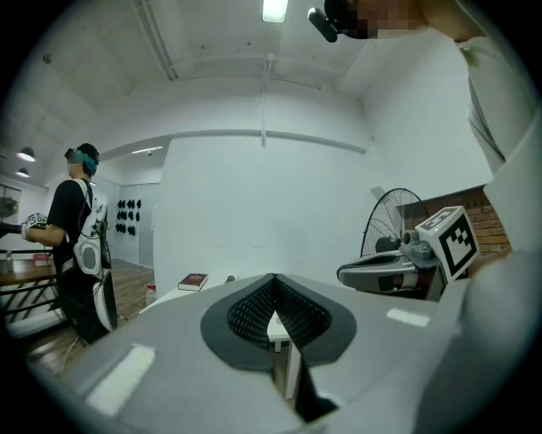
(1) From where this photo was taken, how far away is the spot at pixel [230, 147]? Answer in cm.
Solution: 108.2 cm
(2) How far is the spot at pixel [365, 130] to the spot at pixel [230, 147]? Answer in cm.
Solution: 170.1 cm
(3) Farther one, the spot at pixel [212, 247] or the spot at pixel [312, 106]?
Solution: the spot at pixel [312, 106]
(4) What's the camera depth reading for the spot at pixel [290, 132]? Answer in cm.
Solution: 111.7 cm
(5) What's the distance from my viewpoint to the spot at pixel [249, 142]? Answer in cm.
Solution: 110.6 cm
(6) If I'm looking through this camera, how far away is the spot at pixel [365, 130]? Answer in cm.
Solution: 127.8 cm
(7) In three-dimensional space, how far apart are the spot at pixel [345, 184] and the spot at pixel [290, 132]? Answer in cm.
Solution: 75.5 cm
